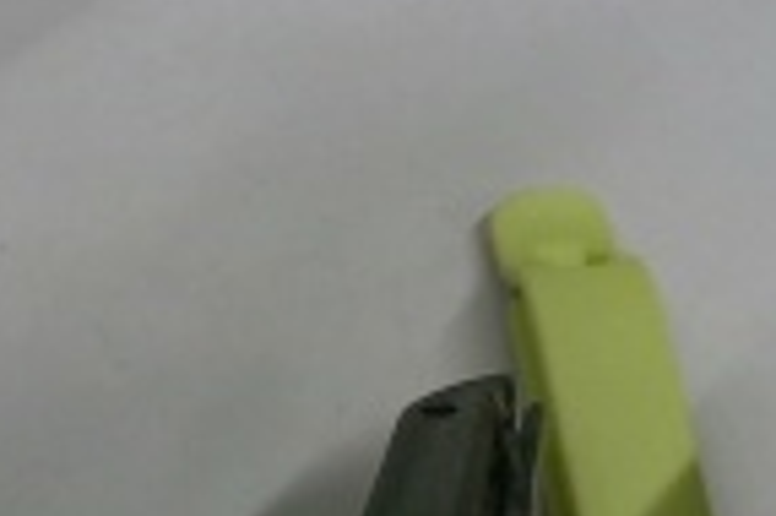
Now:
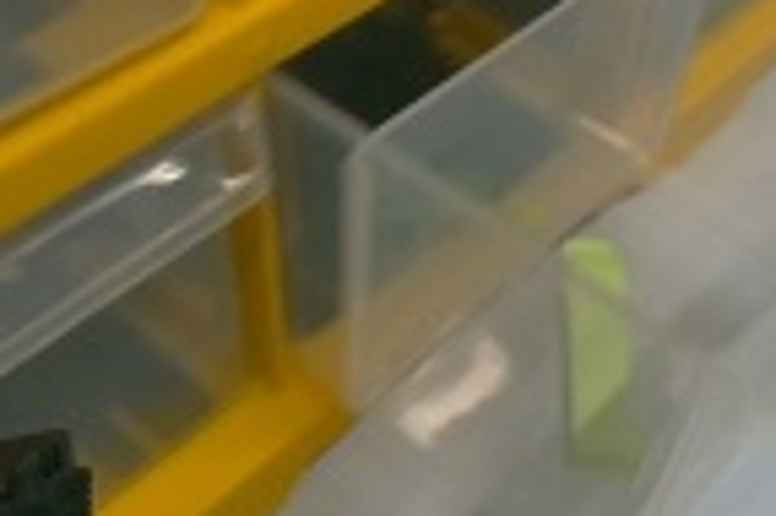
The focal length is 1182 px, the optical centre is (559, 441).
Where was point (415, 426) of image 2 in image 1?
out of view
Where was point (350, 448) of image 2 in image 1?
out of view
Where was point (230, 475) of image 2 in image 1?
out of view
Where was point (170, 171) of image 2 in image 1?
out of view
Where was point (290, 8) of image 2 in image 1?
out of view
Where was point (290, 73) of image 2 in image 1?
out of view
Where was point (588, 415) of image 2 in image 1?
out of view
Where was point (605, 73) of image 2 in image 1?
out of view
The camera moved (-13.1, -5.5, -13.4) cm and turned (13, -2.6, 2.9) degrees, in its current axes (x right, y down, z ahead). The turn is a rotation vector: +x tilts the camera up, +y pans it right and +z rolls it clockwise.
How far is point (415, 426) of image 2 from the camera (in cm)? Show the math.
Match in image 1: out of view, so can't triangulate
Depth ≈ 23.6 cm
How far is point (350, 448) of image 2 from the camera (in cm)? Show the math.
Match in image 1: out of view, so can't triangulate
Depth ≈ 27.5 cm
